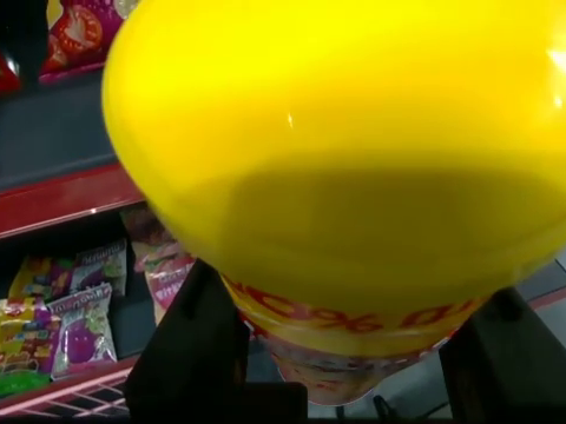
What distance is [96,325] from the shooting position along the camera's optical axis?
674 millimetres

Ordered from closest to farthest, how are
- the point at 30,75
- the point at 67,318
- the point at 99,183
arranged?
the point at 99,183 → the point at 30,75 → the point at 67,318

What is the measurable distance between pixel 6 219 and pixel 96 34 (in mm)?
216

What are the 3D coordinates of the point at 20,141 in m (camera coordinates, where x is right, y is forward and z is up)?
(-0.251, 0.389, 0.067)

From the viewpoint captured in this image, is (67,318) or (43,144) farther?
(67,318)

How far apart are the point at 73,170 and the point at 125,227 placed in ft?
1.592

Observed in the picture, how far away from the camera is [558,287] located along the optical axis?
3.527ft

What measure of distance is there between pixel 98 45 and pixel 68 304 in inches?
18.29

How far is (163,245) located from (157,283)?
87 millimetres

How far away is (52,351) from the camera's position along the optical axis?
66.8cm

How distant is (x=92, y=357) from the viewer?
0.653m

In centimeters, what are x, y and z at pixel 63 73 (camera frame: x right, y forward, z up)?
(-25.2, 46.4, 16.0)

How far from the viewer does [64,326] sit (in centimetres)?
68.0

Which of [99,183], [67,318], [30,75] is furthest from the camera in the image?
[67,318]

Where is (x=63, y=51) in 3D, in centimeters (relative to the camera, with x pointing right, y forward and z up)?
(-23.9, 44.1, 17.6)

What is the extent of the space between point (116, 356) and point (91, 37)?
492 mm

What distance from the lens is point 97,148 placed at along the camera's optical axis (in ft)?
1.207

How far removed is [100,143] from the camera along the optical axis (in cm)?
37.3

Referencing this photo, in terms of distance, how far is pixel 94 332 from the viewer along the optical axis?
0.669 m

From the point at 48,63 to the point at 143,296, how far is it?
42.2cm

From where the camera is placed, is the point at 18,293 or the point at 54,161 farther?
the point at 18,293

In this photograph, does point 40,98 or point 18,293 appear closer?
point 40,98

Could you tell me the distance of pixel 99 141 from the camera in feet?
1.230
